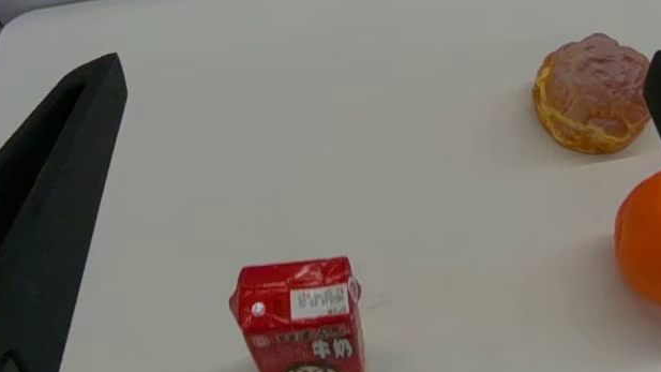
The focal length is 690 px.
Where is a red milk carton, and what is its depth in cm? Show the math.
Pixel: (296, 299)
Edge pixels: (246, 339), (360, 328)
Span in the image = √((360 − 246)² + (339 − 328)²) = 115 px
Real span ≈ 5.0 cm
Distance from the camera = focal length × real span ÷ span in the image = 690 × 5.0 ÷ 115 = 30.0 cm
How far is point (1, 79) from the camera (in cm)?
55.6
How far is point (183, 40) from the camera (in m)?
0.57
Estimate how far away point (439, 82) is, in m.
0.51
